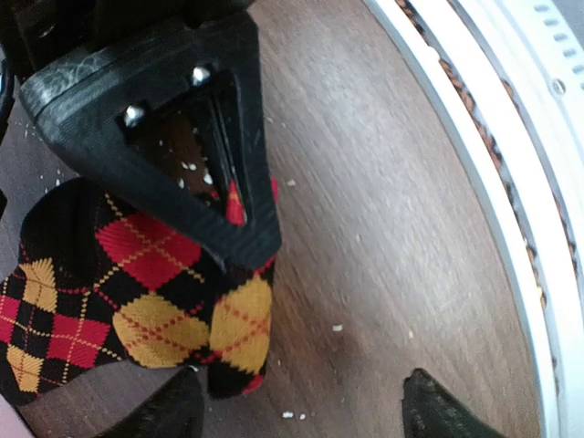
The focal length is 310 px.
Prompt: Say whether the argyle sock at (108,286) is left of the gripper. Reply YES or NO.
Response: YES

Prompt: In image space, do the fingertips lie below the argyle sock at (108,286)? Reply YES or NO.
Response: YES.

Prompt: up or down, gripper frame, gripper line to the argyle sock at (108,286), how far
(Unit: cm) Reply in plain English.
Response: A correction of 1.3 cm up.

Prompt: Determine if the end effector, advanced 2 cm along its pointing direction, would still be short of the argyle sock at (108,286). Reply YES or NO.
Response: YES

